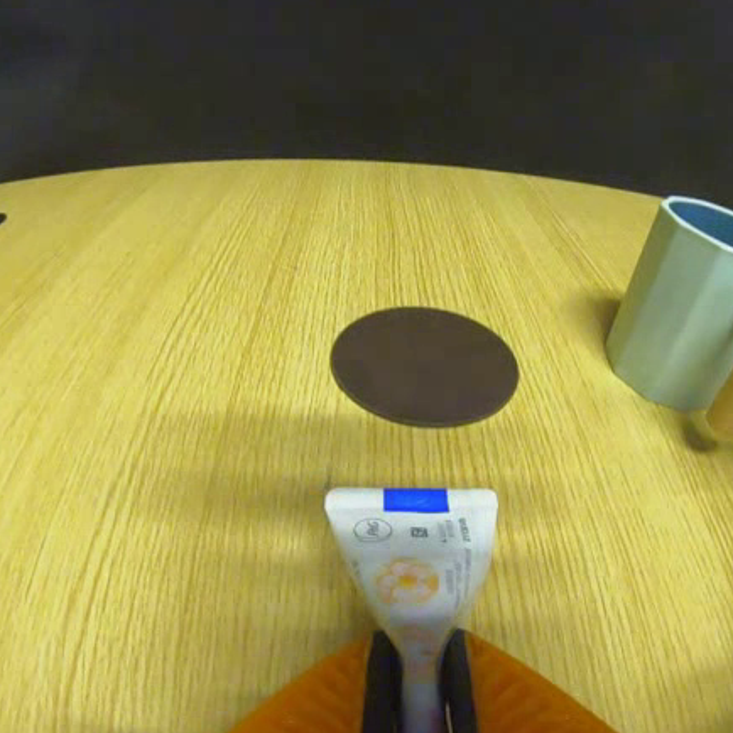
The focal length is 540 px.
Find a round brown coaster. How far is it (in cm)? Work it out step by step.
Location: (423, 367)
Edges: (330, 368), (517, 368)
Size in pixels = 517 - 330 = 187 px
True size ≈ 9.6 cm
Depth = focal length × true size / size in pixels = 540 × 9.6 / 187 = 27.7 cm
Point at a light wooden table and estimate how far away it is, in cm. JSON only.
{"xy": [46, 468], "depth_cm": 19.8}
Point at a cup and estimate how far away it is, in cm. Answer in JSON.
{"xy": [696, 299], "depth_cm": 22.0}
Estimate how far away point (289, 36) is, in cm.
34.0
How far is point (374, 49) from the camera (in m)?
0.361
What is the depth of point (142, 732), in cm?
12.9
